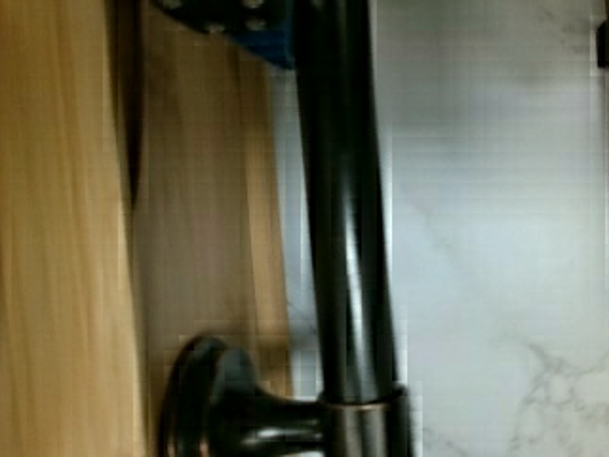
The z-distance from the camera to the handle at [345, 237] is 6.0 inches.
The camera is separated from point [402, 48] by 9.3 inches.
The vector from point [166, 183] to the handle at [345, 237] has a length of 2.0 inches.
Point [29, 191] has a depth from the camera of 5.0 inches.
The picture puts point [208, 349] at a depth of 6.7 inches.
